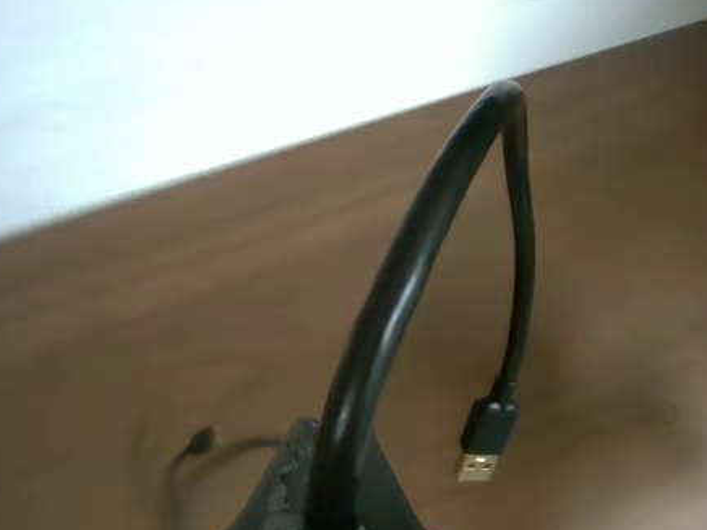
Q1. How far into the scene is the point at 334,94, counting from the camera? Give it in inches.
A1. Approximately 23.5 in.

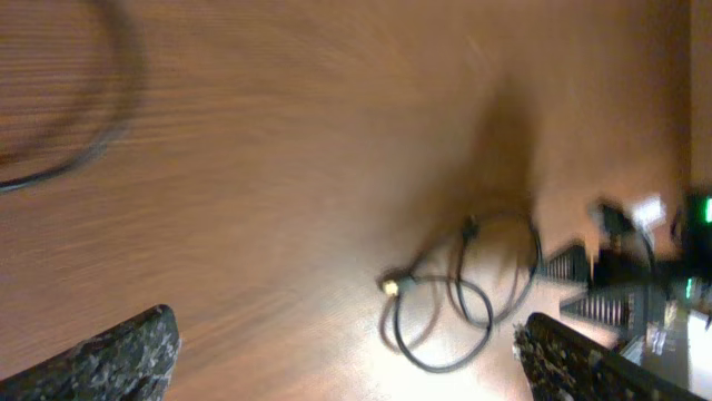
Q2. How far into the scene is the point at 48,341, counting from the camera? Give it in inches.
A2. Approximately 8.9 in.

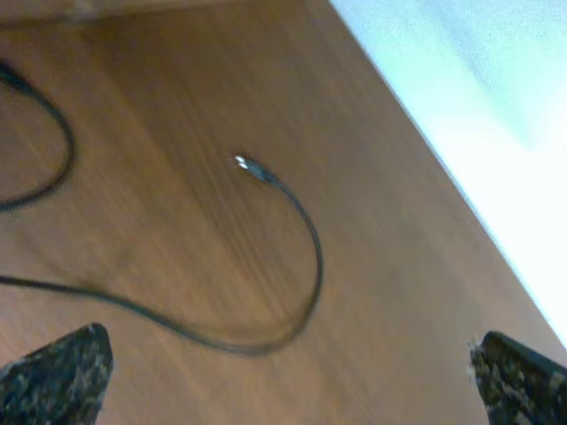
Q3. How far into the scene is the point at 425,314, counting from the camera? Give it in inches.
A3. Approximately 19.0 in.

